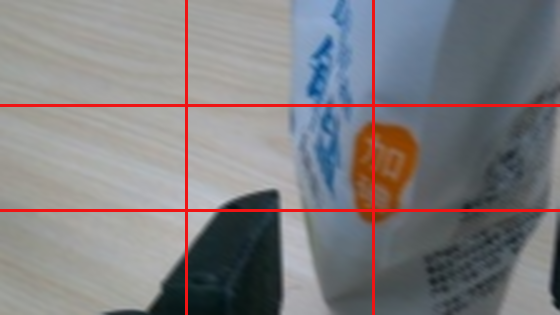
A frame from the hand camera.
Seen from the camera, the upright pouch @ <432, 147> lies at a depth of 7.1 centimeters.
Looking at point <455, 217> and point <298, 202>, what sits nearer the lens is point <455, 217>.
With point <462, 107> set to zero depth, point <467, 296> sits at 4.9 centimeters.
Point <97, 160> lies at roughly 24.9 centimeters from the camera.
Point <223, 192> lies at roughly 22.5 centimeters from the camera.
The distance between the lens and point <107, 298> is 20.0 centimeters.
